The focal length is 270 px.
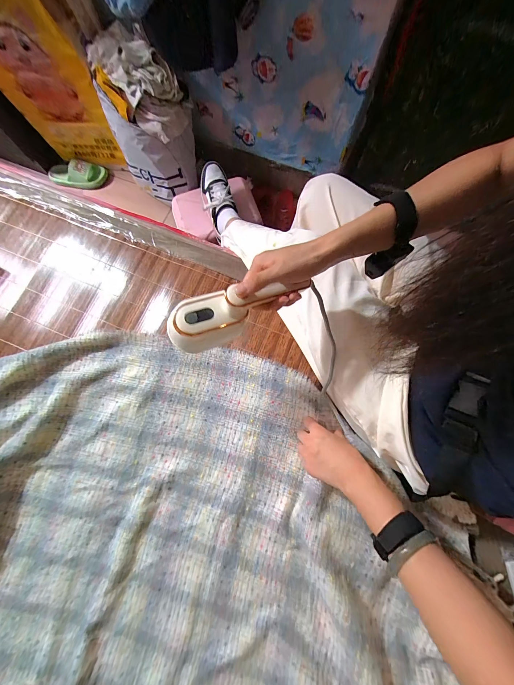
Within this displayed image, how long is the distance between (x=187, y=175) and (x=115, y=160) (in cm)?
39.5

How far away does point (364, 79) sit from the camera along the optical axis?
68.0 cm

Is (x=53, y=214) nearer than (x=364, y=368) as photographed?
No

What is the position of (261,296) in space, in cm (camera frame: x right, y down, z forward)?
(0.6, -5.9, 35.0)

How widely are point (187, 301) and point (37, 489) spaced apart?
48.3cm

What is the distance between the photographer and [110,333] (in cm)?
56.4

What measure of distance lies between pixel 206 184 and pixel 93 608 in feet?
3.417

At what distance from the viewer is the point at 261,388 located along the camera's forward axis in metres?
0.556

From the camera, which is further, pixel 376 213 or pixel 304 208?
pixel 304 208

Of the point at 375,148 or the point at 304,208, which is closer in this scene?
the point at 304,208

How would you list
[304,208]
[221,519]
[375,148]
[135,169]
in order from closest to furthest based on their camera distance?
[221,519] → [304,208] → [375,148] → [135,169]

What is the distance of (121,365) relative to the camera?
0.565 m

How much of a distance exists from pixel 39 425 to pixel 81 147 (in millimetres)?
1133

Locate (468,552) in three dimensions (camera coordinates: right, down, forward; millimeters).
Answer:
(356, 352, 459)

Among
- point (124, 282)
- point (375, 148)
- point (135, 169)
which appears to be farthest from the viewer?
point (135, 169)

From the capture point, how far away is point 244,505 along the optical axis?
1.655 ft

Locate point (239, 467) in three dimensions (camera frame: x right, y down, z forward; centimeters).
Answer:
(-3.3, 23.9, 52.1)

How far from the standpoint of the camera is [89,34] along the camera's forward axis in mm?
796

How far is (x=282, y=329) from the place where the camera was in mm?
591

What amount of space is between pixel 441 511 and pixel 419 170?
96.3 centimetres

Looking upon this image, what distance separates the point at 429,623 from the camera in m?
0.272

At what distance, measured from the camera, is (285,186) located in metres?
1.047

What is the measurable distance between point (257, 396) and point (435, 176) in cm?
43.9
